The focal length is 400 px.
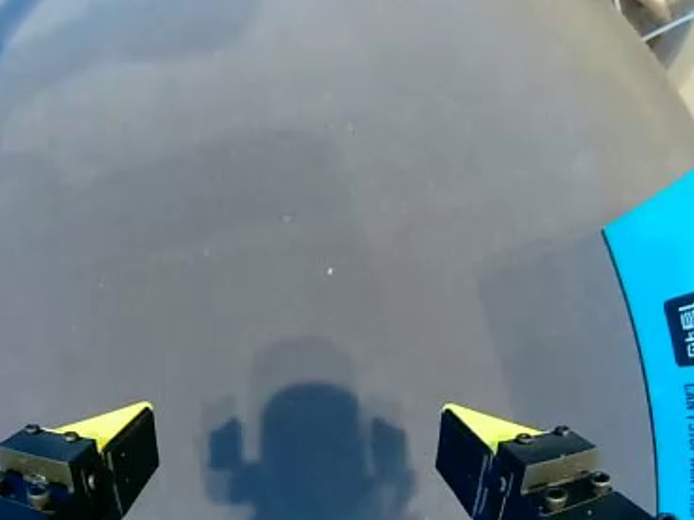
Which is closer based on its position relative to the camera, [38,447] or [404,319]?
[38,447]

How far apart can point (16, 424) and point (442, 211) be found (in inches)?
14.68

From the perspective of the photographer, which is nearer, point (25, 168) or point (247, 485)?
point (247, 485)

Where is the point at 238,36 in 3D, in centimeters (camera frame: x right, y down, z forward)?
(-9.7, -21.3, 32.3)

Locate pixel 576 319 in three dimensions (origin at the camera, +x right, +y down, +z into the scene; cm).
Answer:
(18.5, 4.6, 27.9)

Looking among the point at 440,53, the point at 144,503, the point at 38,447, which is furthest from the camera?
the point at 440,53

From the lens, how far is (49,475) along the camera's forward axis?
53mm

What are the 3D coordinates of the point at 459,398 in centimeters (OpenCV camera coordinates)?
(7.9, 9.4, 25.4)

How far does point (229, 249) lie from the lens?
26.6cm

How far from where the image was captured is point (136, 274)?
254mm

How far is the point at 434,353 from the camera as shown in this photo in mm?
261

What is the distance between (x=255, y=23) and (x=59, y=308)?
31.1 centimetres

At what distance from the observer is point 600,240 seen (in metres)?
0.301

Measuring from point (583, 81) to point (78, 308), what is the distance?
535 mm

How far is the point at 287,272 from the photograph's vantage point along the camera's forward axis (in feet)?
0.872

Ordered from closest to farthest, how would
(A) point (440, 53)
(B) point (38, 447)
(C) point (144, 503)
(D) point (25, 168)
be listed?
(B) point (38, 447) → (C) point (144, 503) → (D) point (25, 168) → (A) point (440, 53)

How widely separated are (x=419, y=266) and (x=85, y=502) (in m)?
0.247

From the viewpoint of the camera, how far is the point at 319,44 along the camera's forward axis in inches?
12.87

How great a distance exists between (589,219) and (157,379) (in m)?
0.369

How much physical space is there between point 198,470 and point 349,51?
36.0 centimetres

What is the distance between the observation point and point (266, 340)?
0.252 meters

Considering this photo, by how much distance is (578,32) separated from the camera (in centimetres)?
38.6

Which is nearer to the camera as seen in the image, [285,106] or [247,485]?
[247,485]
